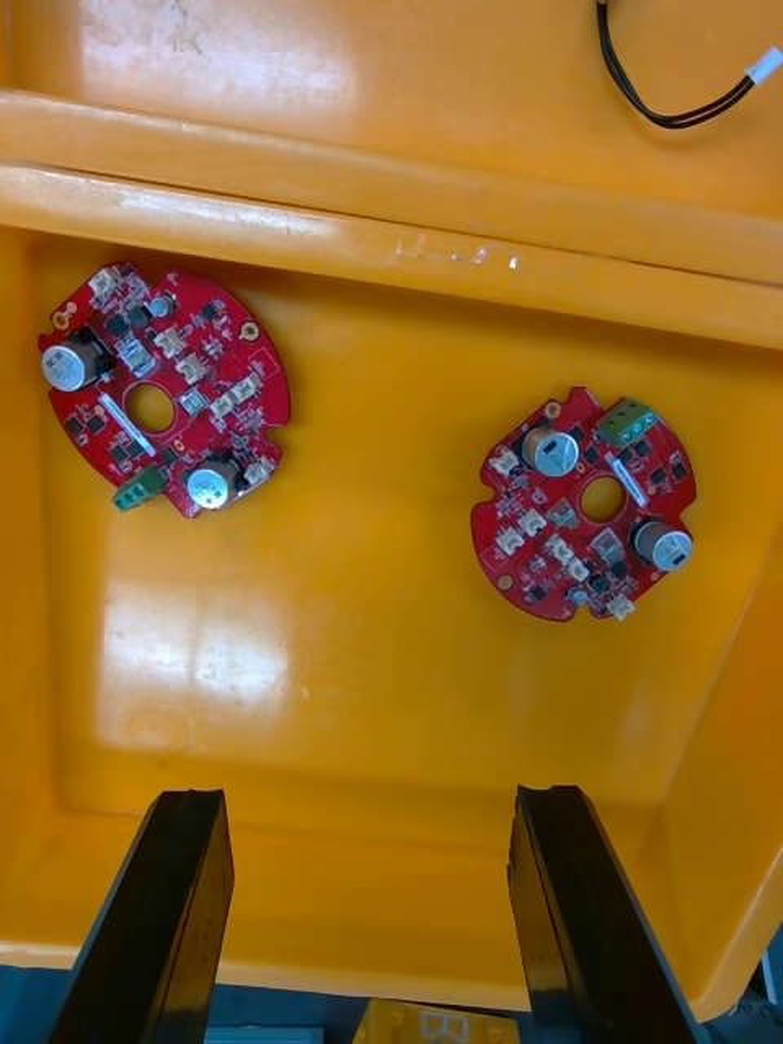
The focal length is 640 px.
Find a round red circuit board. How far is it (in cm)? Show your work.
Pixel: (539, 545)
Edge pixels: (500, 591), (666, 425)
Size in pixels = sqrt((666 - 500)**2 + (591 - 425)**2) = 235 px
Physical size ~ 9.0 cm
Depth = focal length * physical size / size in pixels = 640 * 9.0 / 235 = 24.5 cm
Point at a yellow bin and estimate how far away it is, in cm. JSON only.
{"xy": [420, 237], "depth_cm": 16.2}
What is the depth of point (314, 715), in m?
0.30
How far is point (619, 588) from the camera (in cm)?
26.0
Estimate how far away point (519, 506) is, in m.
0.24
